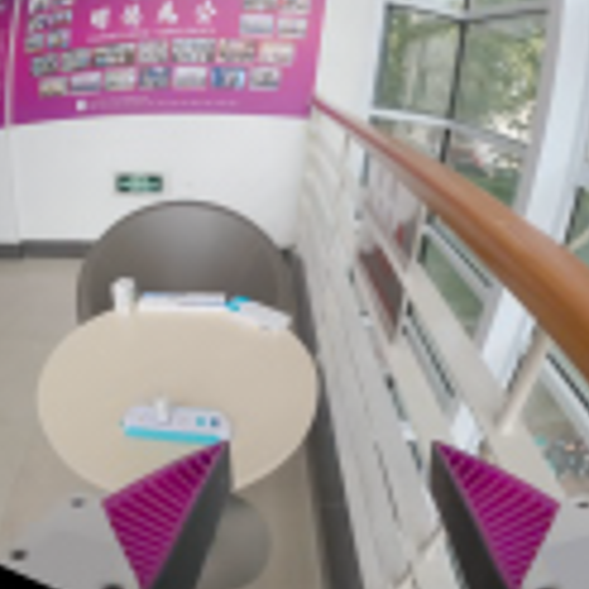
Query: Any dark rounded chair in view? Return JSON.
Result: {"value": true}
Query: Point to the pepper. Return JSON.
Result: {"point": null}
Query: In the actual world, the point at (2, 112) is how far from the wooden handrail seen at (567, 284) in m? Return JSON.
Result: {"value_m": 3.36}
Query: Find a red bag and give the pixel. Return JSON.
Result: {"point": null}
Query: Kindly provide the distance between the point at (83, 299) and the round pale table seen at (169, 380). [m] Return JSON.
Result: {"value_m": 0.79}
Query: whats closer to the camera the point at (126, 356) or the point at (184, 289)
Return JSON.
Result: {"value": "point at (126, 356)"}
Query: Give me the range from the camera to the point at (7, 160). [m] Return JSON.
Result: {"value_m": 2.45}
